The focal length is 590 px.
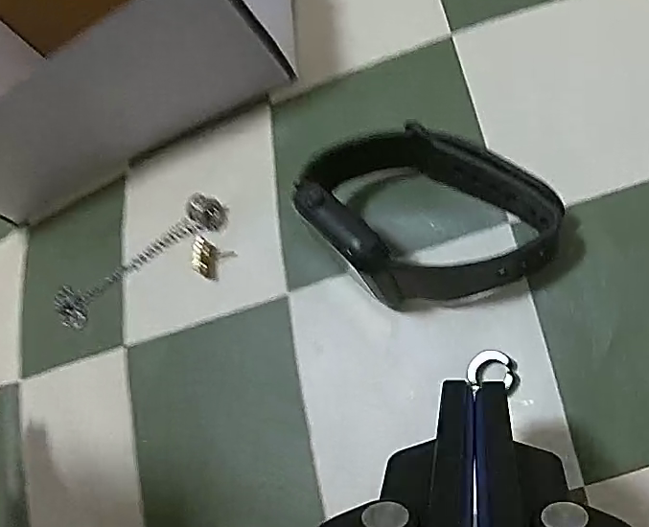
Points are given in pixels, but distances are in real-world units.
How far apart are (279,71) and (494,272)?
121 mm

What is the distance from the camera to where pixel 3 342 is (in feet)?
0.87

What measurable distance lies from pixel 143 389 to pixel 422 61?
159 millimetres

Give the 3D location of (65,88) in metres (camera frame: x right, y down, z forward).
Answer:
(-0.105, -0.065, 0.210)

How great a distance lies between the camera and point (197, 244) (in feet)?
0.71

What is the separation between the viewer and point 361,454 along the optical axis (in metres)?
0.17

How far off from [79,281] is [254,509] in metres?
0.13

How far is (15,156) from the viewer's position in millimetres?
239

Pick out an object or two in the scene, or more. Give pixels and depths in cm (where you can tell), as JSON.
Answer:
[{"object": "box", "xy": [111, 94], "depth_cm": 21.9}, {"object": "small ring", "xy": [492, 367]}]

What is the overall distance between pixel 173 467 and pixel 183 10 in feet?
0.51

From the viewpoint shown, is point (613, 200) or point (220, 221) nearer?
point (613, 200)

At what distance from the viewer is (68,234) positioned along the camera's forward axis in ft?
0.87

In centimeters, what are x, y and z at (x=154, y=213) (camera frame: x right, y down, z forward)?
(-7.2, -2.0, 24.0)

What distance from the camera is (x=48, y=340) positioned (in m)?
0.25

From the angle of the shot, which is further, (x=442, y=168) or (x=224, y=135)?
(x=224, y=135)

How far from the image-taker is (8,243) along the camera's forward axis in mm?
289

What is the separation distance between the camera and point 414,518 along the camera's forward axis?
0.08m

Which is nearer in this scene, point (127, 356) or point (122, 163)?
point (127, 356)
